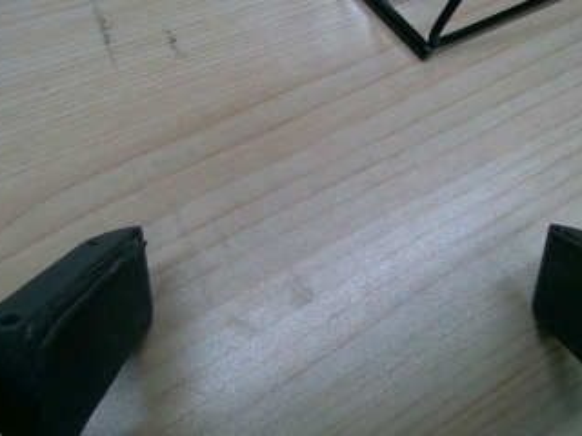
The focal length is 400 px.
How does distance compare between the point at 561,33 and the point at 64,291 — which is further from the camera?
the point at 561,33

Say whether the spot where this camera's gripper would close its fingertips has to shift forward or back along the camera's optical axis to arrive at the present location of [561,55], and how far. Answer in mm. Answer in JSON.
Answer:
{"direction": "forward", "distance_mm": 20}

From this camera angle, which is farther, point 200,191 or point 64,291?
point 200,191

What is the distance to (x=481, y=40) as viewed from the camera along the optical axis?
13.8 centimetres

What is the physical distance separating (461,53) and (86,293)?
0.14 m

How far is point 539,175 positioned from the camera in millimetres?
113

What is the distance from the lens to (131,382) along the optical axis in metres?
0.09

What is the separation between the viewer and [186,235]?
10.9cm

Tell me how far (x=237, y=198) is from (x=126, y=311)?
4.6 centimetres

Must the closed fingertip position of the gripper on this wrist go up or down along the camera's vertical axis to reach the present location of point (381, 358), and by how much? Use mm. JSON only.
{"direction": "down", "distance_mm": 26}

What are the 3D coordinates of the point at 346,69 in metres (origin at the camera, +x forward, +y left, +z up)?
(0.133, -0.019, 0.050)

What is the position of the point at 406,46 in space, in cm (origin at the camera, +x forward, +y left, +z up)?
(13.8, -4.1, 6.1)

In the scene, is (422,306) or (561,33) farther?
(561,33)

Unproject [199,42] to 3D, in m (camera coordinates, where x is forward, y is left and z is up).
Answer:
(0.141, 0.033, 0.063)

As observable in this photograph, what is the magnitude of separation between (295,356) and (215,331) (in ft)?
0.07

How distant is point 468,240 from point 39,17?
6.71 inches

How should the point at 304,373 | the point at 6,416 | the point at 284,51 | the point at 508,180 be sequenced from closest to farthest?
the point at 6,416 < the point at 304,373 < the point at 508,180 < the point at 284,51

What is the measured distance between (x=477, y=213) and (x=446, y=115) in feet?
0.12

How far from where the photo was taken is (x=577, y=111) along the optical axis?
0.402ft

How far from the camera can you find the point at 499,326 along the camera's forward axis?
94 mm

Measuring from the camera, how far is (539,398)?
0.287 feet

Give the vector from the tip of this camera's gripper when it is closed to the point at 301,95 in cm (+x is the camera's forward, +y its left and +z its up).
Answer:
(1.6, 0.9, 4.8)

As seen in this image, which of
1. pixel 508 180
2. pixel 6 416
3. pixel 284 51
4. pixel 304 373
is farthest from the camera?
pixel 284 51

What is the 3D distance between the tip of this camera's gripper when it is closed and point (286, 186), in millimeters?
22

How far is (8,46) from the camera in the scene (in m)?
0.14

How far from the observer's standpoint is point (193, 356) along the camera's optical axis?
0.311ft
